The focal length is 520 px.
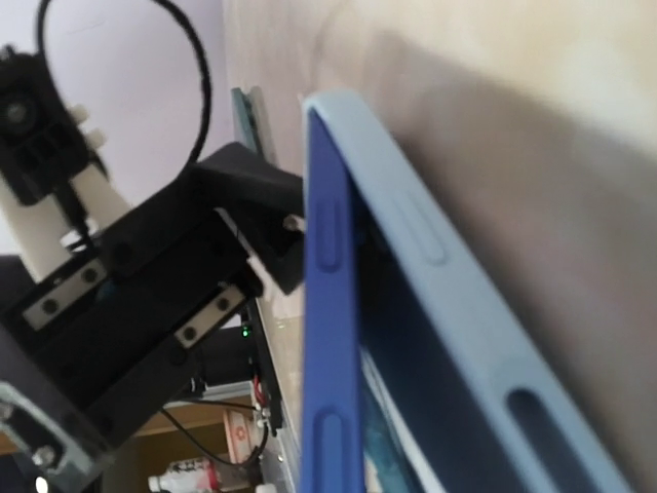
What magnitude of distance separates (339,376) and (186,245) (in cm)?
16.1

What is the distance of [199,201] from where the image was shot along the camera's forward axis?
0.213 m

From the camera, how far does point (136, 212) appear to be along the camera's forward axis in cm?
19.6

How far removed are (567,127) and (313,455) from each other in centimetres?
5.3

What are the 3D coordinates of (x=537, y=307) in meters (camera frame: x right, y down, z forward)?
(0.034, 0.010, 0.079)

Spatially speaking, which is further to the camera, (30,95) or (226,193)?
(226,193)

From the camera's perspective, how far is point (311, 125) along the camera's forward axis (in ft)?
0.366

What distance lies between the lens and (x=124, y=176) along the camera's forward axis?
0.657 m

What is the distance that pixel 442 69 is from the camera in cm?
9.7

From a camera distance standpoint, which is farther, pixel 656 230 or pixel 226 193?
pixel 226 193

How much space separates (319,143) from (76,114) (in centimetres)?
12.9

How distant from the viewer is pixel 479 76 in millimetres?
85

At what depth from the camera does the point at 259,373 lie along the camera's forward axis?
54.9 cm

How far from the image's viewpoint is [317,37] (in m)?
0.181

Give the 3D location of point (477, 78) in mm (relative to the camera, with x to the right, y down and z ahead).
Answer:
(26, -29, 85)

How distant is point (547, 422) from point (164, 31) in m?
0.626

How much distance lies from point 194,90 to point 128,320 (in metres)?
0.486

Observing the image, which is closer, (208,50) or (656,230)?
(656,230)

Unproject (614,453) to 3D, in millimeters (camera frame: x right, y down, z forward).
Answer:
(41, 29, 65)

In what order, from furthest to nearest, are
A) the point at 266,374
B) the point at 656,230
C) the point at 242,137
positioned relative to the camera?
the point at 266,374, the point at 242,137, the point at 656,230

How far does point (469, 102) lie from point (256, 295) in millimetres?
167

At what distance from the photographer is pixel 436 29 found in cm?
9.6

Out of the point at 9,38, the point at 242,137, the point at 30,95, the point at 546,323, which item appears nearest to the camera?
the point at 546,323
